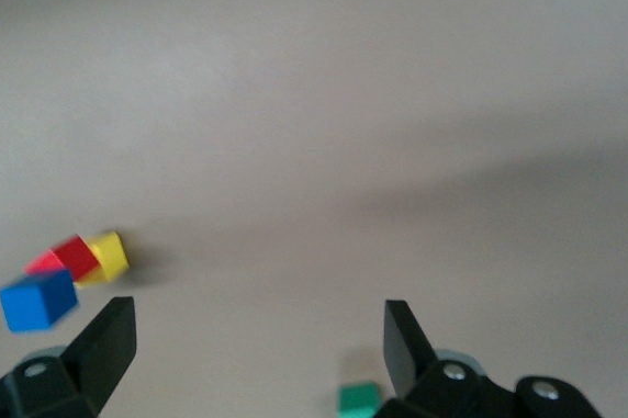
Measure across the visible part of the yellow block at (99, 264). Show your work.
True span ≈ 6.1 cm
Opposite edges: (93, 237), (104, 282)
Apparent span = sqrt((104 - 93)^2 + (282 - 237)^2) = 46 px
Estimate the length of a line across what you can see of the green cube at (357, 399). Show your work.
True span ≈ 5.4 cm
Opposite edges: (338, 399), (380, 399)
Apparent span = 380 - 338 = 42 px
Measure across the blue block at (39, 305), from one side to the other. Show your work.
True span ≈ 6.0 cm
Opposite edges: (32, 275), (46, 329)
Apparent span = sqrt((46 - 32)^2 + (329 - 275)^2) = 56 px
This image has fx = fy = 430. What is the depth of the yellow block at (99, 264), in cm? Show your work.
Depth = focal length * true span / apparent span = 430 * 6.1 / 46 = 57.0 cm
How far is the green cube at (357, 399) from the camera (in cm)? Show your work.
Depth = focal length * true span / apparent span = 430 * 5.4 / 42 = 55.3 cm
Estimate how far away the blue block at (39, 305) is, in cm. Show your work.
Depth = focal length * true span / apparent span = 430 * 6.0 / 56 = 46.1 cm
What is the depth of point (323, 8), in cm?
48.5
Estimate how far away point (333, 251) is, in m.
0.536
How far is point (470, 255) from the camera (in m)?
0.514
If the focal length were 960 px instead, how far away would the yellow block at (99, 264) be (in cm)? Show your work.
Depth = focal length * true span / apparent span = 960 * 6.1 / 46 = 127.3 cm
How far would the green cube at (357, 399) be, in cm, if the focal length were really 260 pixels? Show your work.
Depth = focal length * true span / apparent span = 260 * 5.4 / 42 = 33.4 cm
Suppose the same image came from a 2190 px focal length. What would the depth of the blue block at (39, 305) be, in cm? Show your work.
Depth = focal length * true span / apparent span = 2190 * 6.0 / 56 = 234.6 cm
